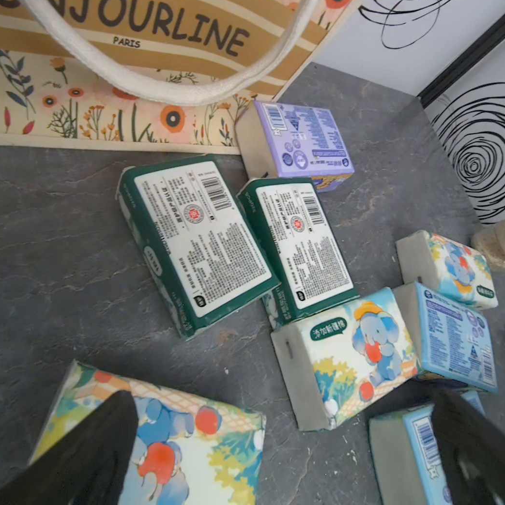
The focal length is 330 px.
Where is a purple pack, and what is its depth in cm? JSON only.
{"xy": [291, 143], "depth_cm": 38.5}
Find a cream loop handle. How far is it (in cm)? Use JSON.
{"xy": [142, 86], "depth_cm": 23.2}
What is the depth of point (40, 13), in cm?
17.3
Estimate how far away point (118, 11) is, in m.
0.249
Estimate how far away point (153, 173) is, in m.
0.278
